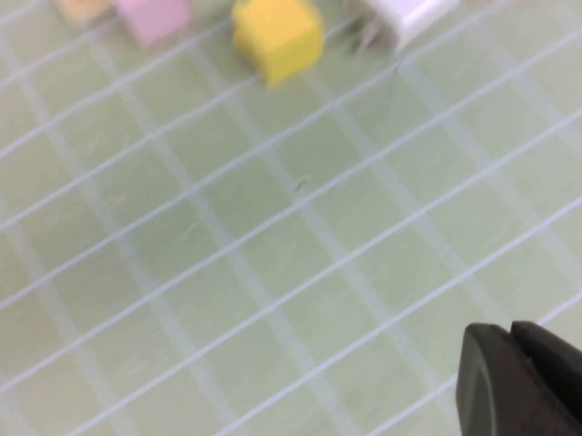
### Please give distance of point (101,371) from the gridded green counter at pixel (273,272).
about 10.1 centimeters

### Please give distance of point (290,109) from point (501,64).
about 12.3 centimeters

### Please give distance of point (459,116) from point (134,370).
about 22.2 centimeters

### Please give distance of point (446,82) from point (239,379).
about 19.9 centimeters

